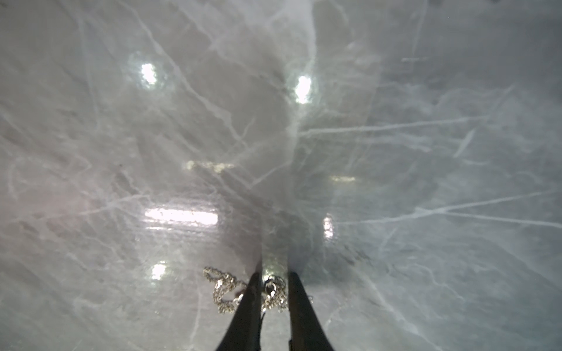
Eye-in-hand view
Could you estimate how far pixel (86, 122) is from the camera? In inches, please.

3.0 in

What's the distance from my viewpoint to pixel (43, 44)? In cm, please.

6.7 cm

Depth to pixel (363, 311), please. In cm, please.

10.7 cm

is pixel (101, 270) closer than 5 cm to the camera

no

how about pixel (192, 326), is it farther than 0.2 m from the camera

no

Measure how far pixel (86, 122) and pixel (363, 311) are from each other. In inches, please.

6.0 in

